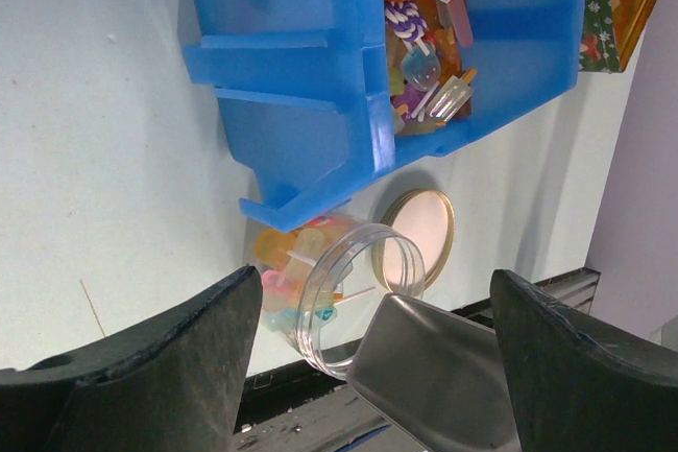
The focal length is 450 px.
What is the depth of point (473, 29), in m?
0.245
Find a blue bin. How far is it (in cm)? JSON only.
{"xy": [290, 54], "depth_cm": 14.0}
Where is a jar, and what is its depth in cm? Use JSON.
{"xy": [323, 286], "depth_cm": 21.6}
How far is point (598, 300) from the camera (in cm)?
78.9
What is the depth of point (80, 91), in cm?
17.0
